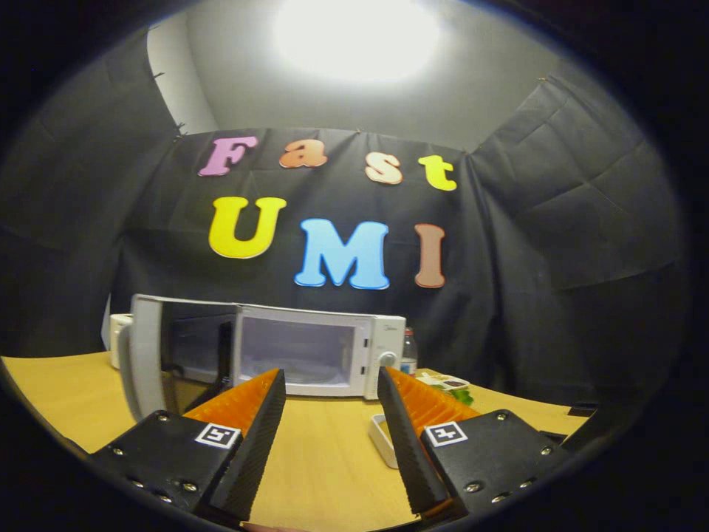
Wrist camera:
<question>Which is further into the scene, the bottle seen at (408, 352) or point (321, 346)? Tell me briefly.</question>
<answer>My answer is point (321, 346).</answer>
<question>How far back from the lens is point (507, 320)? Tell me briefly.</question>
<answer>Roughly 798 mm.</answer>
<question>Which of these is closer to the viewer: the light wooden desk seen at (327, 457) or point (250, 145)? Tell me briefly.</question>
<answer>I'd say the light wooden desk seen at (327, 457).</answer>
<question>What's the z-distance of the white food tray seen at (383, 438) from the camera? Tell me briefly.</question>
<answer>Roughly 253 mm from the viewpoint.</answer>
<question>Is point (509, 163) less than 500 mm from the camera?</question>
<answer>no</answer>
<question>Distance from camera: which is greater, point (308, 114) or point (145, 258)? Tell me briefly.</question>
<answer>The more distant is point (308, 114).</answer>
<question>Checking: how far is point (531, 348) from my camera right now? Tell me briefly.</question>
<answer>Close to 654 mm.</answer>
